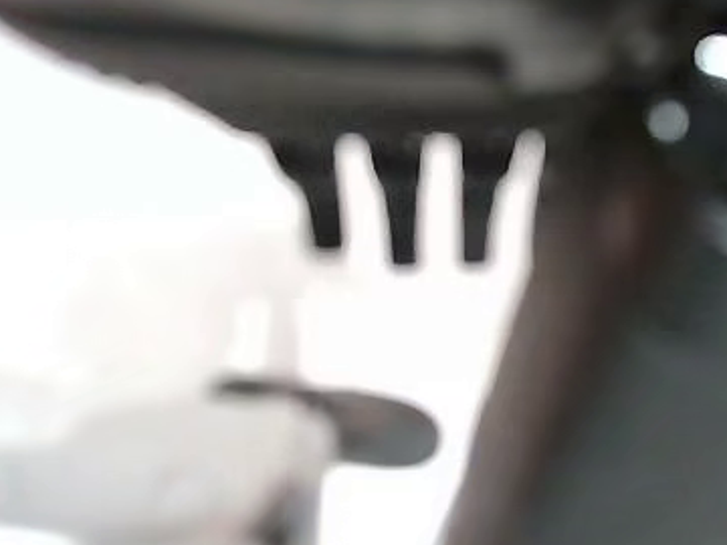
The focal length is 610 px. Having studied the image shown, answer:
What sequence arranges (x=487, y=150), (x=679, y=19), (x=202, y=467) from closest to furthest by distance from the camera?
(x=679, y=19) < (x=487, y=150) < (x=202, y=467)

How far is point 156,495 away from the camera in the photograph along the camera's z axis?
17.2cm

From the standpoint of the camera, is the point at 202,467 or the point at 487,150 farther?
the point at 202,467

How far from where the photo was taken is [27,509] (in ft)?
0.501

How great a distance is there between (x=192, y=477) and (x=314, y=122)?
0.146 metres

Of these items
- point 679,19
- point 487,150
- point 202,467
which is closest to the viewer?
point 679,19

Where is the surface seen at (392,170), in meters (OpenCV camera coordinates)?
(0.008, -0.025, 0.156)

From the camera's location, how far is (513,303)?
2.76 inches

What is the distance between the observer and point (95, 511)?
0.160 m

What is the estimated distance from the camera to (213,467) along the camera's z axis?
200 mm

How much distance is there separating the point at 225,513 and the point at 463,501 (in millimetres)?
113

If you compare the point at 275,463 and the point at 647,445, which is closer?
the point at 647,445

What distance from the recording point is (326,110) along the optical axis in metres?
0.067

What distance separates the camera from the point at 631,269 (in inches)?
1.93

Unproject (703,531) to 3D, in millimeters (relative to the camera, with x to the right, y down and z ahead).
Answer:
(36, 27, 59)

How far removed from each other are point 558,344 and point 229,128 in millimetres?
41

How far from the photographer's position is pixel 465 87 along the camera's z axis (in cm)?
6.0

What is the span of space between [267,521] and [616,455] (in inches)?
5.79

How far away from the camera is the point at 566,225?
58mm

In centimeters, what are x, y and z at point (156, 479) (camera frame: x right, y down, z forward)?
(-5.8, 5.9, 18.0)

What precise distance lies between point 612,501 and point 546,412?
0.012 m

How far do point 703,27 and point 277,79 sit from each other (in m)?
0.036

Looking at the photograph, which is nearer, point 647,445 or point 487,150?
point 647,445
